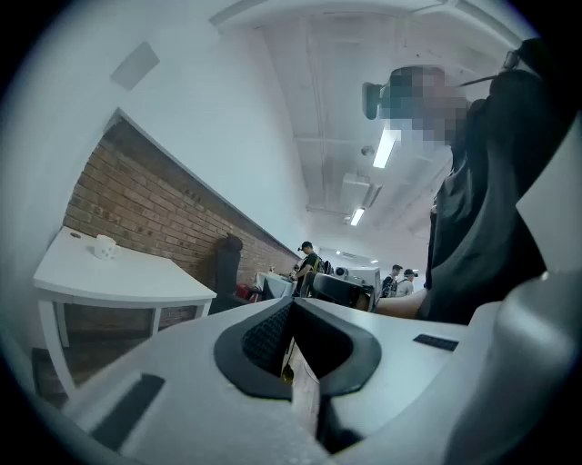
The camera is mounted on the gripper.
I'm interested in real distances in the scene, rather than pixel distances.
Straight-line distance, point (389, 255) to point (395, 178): 10.1 feet.
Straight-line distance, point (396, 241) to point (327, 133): 15.3 feet.
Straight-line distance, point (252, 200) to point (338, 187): 8.6 feet.
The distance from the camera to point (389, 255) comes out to 14.5 feet.
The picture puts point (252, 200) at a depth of 5.3 feet.
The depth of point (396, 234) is 14.8 feet.
